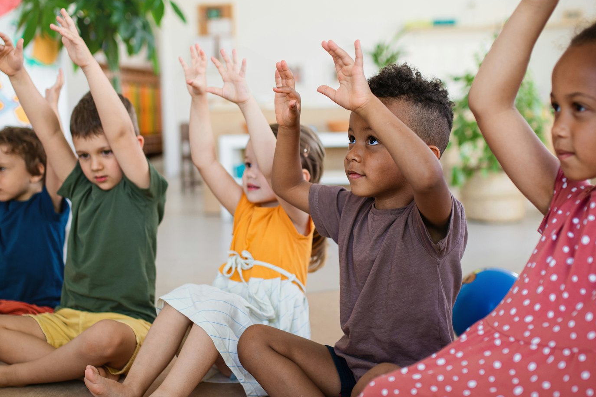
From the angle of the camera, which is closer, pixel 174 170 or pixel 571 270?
pixel 571 270

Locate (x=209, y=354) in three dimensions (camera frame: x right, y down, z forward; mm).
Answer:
(-175, 310, 1302)

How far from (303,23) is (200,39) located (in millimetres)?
1076

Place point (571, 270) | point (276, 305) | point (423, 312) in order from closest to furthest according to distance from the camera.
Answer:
point (571, 270), point (423, 312), point (276, 305)

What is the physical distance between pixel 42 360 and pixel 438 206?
0.97 meters

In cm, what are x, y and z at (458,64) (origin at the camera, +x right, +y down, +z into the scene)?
(159, -132, 641)

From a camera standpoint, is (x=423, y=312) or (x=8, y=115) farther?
(x=8, y=115)

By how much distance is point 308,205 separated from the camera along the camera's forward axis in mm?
1294

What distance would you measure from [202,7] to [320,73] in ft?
4.52

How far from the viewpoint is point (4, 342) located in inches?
61.1

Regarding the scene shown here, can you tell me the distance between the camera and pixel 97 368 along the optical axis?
1.45 meters

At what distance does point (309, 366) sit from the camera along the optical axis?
4.02 ft

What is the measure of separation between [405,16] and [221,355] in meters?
5.63

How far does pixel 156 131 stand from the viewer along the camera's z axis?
9.23 metres

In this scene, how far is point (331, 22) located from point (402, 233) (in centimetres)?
565

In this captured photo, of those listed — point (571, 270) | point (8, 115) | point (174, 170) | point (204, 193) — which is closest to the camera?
point (571, 270)

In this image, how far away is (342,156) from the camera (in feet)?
15.9

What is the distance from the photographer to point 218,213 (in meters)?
4.42

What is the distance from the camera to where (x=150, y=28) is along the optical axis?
382 centimetres

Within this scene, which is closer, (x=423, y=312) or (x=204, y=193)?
(x=423, y=312)

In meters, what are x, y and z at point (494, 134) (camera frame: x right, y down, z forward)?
(0.28, -0.09, 0.93)

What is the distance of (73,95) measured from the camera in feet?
23.7

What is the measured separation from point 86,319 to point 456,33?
5.56 meters
